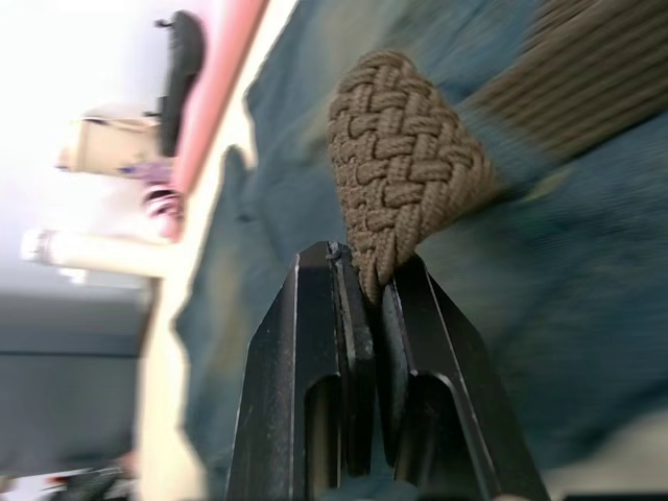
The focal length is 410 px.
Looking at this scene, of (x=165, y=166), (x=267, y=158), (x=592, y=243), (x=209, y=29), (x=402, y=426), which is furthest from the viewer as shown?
(x=165, y=166)

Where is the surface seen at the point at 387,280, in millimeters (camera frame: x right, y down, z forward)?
(10, 6, 70)

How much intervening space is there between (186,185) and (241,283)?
1.296 ft

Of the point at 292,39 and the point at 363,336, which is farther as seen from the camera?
the point at 292,39

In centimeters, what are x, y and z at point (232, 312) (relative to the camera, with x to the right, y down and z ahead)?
(-9.3, 6.5, 38.8)

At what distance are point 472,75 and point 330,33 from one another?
0.574ft

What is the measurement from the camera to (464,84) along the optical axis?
0.16 metres

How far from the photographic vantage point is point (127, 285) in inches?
33.85

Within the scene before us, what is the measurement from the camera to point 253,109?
43.6cm

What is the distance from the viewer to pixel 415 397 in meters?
0.06

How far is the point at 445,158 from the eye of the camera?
0.07 m

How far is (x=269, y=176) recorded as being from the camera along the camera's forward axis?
352 millimetres

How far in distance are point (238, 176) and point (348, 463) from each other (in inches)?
15.95

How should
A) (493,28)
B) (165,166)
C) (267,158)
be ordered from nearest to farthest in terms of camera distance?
(493,28)
(267,158)
(165,166)

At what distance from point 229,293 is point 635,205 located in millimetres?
357

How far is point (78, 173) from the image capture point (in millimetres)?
700

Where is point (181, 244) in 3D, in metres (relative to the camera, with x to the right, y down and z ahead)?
(-0.270, 0.001, 0.738)

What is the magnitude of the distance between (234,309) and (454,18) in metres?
0.30

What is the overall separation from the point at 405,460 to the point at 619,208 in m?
0.09

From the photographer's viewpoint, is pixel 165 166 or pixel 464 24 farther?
pixel 165 166

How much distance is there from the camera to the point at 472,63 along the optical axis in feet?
0.53

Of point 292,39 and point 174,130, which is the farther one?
point 174,130

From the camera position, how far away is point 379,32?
23.6 centimetres
